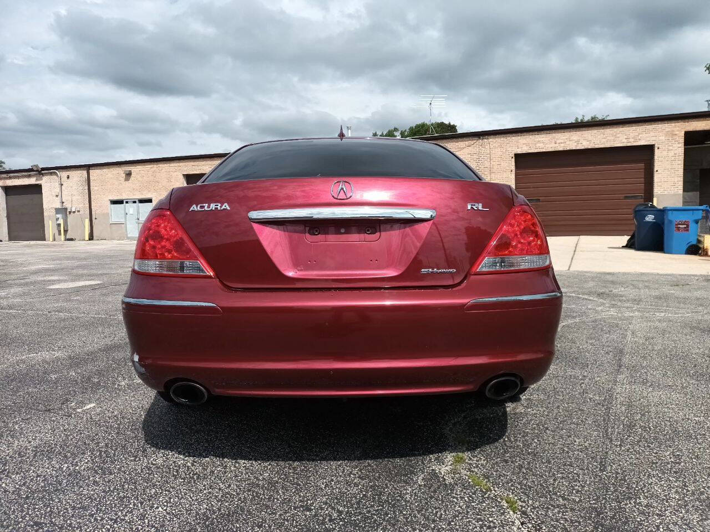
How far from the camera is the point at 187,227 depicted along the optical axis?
2021mm

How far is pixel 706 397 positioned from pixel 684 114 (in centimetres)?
1927

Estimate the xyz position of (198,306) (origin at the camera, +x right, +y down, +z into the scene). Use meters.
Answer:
(-0.61, 0.16, 1.91)

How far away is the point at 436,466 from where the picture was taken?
2.04 meters

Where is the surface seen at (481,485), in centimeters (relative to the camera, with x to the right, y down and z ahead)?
(49, 85, 189)

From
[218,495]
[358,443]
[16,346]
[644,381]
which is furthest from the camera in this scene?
[16,346]

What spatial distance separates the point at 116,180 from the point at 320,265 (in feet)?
98.5

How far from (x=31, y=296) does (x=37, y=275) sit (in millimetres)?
3349

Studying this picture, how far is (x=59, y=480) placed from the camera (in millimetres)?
1963

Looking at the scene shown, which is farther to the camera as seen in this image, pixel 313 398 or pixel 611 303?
pixel 611 303

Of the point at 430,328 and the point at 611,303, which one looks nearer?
the point at 430,328

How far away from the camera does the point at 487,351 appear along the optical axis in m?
1.93

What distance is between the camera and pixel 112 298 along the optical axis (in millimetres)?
6352

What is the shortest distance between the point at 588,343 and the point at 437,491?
260 cm

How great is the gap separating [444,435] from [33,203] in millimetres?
35520

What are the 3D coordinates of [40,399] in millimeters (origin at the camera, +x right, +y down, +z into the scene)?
(-1852, 785, 2861)

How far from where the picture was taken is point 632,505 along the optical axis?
1.75 metres

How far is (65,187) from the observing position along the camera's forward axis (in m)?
29.5

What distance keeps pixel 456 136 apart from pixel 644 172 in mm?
7338

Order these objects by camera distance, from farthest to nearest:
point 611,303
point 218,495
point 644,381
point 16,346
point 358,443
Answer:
point 611,303 → point 16,346 → point 644,381 → point 358,443 → point 218,495

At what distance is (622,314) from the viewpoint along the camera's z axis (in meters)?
4.99

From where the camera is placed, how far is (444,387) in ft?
6.38

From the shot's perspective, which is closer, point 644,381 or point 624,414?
point 624,414
